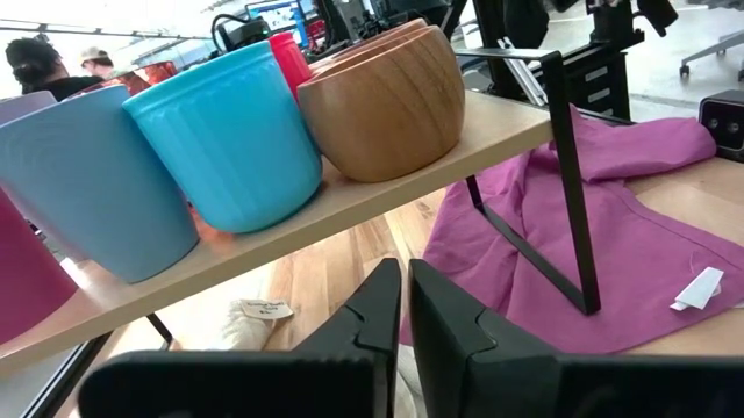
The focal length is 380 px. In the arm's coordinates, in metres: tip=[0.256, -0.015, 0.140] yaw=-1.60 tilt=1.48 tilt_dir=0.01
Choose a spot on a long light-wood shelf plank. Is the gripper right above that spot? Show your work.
Long light-wood shelf plank: at (442, 164)
Where the gripper would land: below the image
Offset right in the image ≈ 0.024 m
Offset up in the image ≈ 0.104 m
Image right, in the arm's axes = (cos(yaw), sin(yaw)) = (cos(-1.60), sin(-1.60)) = (-0.029, -1.000)
Image up, in the arm's axes = (-sin(yaw), cos(yaw)) = (1.000, -0.029)
Move = offset right × image right + offset up × image up = 0.024 × (-0.029, -1.000) + 0.104 × (1.000, -0.029) = (0.103, -0.027) m
Goal = tip + move = (0.256, -0.015) + (0.103, -0.027) = (0.359, -0.042) m
Length of the move = √(0.103² + (-0.027)²) = 0.106 m
Lined up (within 0.02 m)? 0.106 ≥ 0.02, so no
